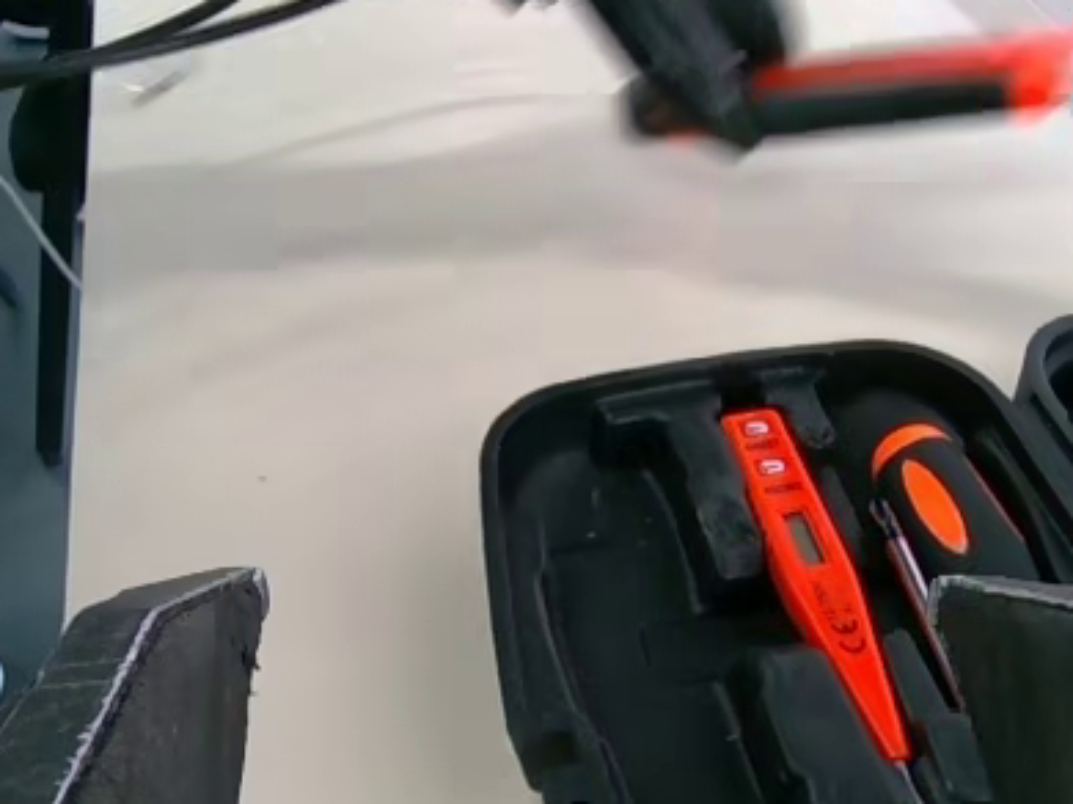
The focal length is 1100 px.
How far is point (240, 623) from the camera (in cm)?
9.6
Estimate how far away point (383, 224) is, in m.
0.38
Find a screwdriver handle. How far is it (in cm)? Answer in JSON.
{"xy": [961, 530], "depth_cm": 25.8}
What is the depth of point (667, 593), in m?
0.27
